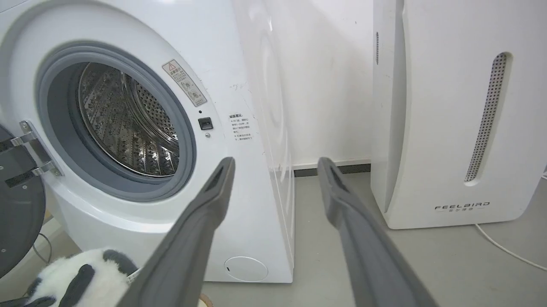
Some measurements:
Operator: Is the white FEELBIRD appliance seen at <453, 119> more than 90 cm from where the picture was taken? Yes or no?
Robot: No.
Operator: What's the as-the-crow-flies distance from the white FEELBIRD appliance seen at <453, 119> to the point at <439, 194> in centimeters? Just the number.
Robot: 22.1
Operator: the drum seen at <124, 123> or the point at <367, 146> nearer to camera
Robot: drum seen at <124, 123>
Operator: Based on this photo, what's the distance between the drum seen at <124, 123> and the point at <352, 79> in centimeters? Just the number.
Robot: 73.9
